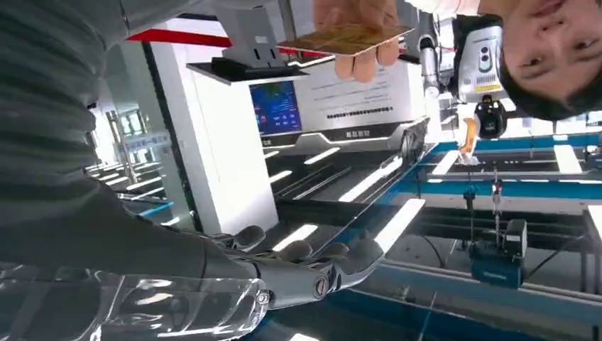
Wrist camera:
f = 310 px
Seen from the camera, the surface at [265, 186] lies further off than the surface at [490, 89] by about 2.66 m.
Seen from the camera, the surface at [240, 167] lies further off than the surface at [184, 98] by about 0.57 m.
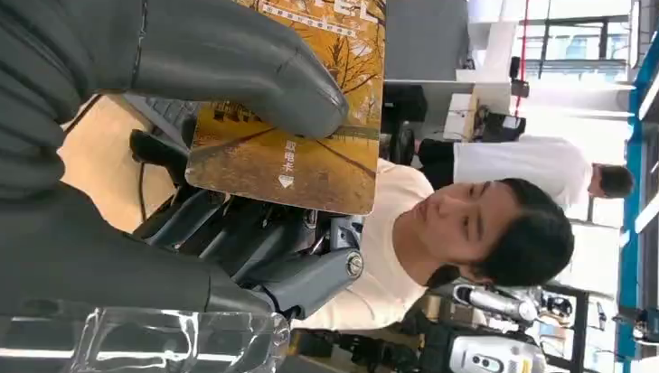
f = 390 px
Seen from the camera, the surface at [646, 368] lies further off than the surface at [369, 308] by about 3.21 m.
